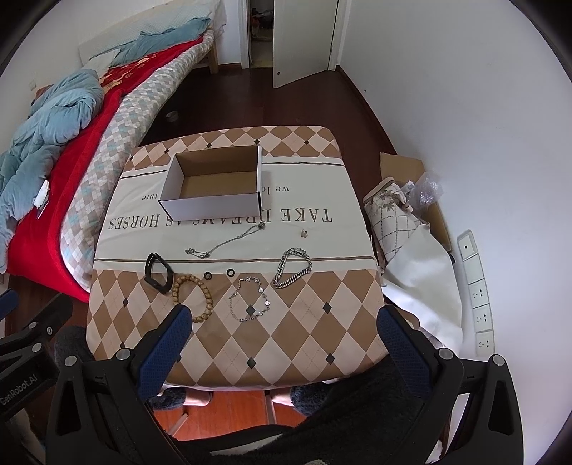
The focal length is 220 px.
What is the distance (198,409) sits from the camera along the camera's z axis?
58.1 cm

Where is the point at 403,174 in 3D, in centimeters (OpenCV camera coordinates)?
(48.7, -28.1, 78.0)

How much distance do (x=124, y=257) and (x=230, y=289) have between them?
235mm

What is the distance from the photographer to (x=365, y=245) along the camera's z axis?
38.8 centimetres

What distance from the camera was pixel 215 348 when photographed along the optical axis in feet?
0.99

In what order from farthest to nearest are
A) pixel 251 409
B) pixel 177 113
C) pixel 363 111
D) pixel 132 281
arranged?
pixel 363 111, pixel 177 113, pixel 251 409, pixel 132 281

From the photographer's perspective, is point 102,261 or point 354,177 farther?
point 354,177

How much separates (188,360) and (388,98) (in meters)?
1.48

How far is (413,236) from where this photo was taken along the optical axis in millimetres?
681

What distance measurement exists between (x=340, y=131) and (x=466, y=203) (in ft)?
2.92

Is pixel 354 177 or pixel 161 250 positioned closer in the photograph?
pixel 161 250

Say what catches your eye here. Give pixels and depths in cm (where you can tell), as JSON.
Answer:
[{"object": "thin silver bracelet", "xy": [250, 299]}, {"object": "small earring", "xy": [304, 233], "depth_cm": 38.6}, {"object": "thick silver chain bracelet", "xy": [292, 273]}, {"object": "thin necklace", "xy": [225, 243]}]

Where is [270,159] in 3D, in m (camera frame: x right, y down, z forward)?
(-0.031, -0.187, 0.468)

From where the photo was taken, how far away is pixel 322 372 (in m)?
0.29

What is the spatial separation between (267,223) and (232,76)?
1.95m

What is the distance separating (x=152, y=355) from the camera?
0.07 metres

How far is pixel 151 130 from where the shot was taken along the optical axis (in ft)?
3.95

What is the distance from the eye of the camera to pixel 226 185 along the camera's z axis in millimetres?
431
